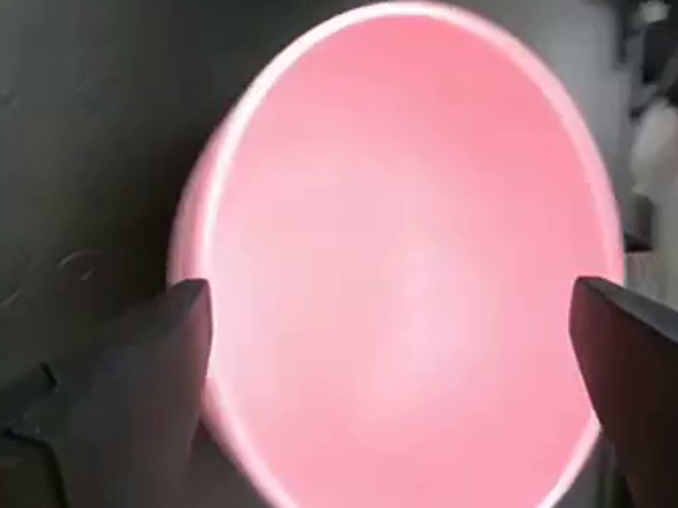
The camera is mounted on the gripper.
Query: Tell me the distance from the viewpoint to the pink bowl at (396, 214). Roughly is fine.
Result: Maybe 24 cm.
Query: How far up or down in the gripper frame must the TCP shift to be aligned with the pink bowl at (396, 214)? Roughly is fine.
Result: It's 3 cm down in the gripper's frame.
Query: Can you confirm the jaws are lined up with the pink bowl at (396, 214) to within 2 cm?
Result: no
